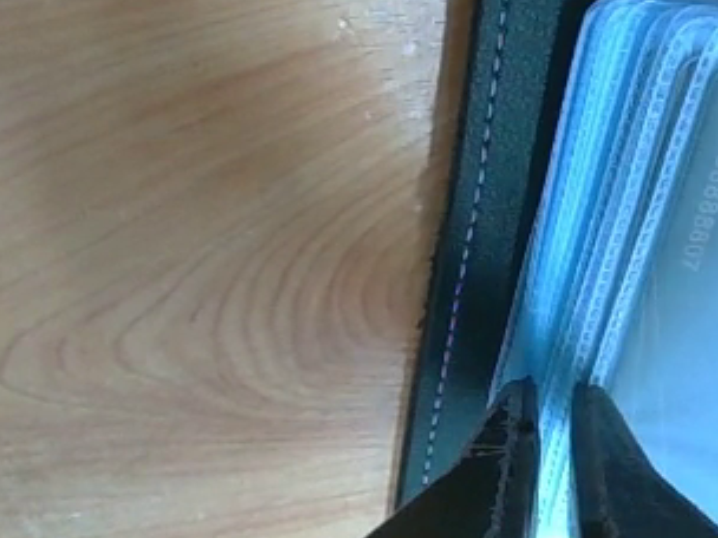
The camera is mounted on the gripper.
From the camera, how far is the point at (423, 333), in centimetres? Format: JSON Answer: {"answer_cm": 14.5}
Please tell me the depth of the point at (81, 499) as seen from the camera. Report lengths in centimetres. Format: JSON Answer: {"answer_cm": 14.9}
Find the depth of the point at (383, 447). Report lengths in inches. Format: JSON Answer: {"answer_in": 6.2}
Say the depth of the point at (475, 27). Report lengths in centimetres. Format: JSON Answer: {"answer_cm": 12.2}
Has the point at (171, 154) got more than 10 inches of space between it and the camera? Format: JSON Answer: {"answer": false}
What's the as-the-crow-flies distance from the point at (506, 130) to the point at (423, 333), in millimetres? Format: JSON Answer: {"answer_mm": 33}
